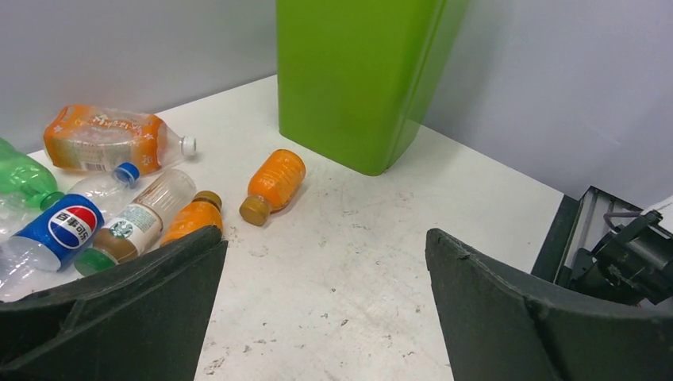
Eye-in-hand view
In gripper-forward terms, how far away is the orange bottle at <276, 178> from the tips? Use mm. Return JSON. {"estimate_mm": 246}
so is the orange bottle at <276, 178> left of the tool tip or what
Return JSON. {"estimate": true}
